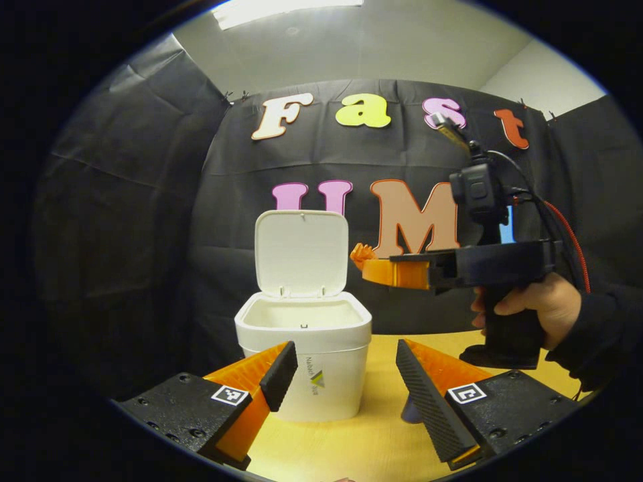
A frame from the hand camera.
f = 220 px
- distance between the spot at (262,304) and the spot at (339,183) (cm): 51.1
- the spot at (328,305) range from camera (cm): 42.7
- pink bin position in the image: no pink bin in this image
